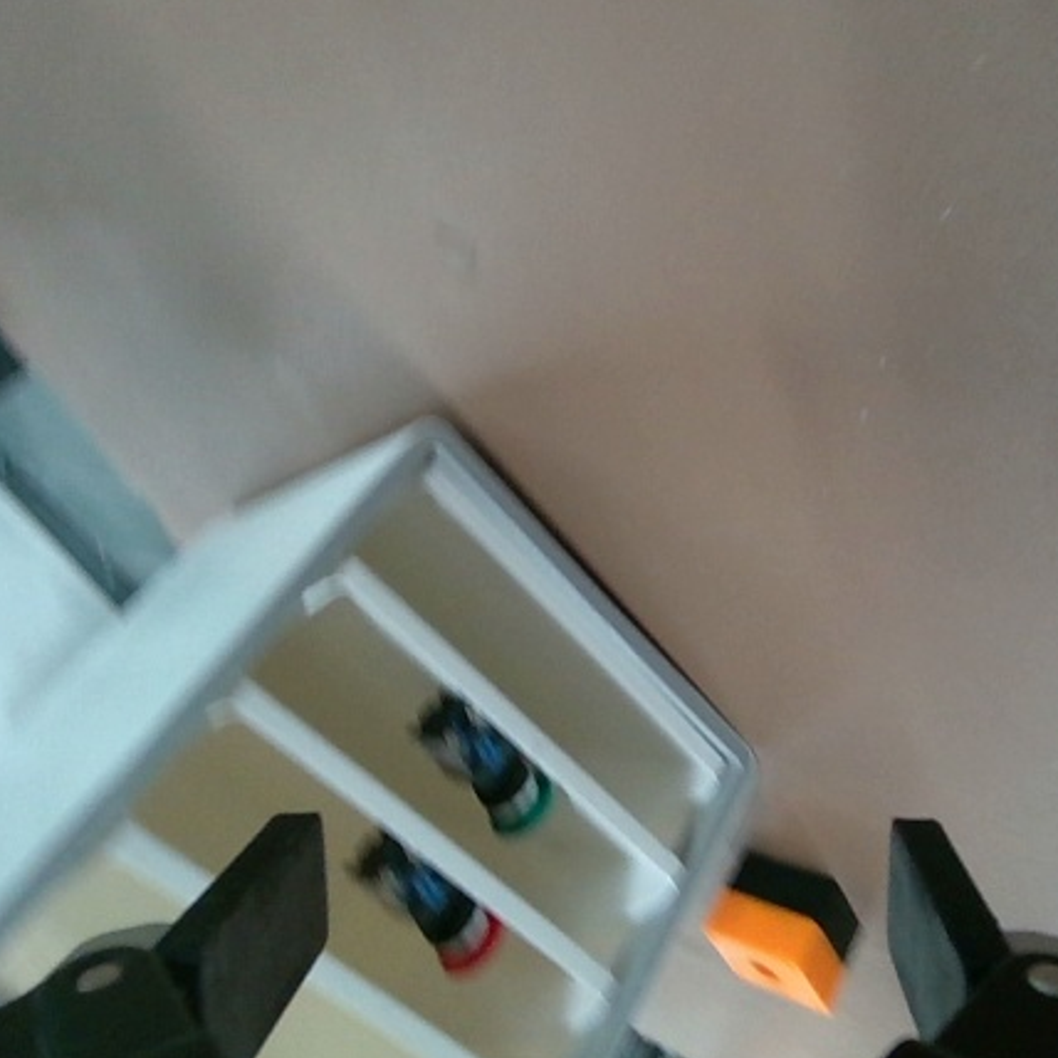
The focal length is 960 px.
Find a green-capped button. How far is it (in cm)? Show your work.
Location: (488, 772)
Edges: (425, 708), (539, 822)
Size in the image = √((539 - 425)² + (822 - 708)²) = 161 px
Actual size ≈ 8.5 cm
Distance = focal length · actual size / size in the image = 960 · 8.5 / 161 = 50.7 cm
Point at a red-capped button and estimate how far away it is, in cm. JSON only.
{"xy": [433, 898], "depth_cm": 45.2}
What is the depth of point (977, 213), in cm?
26.2
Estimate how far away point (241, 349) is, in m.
0.53
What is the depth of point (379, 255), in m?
0.41
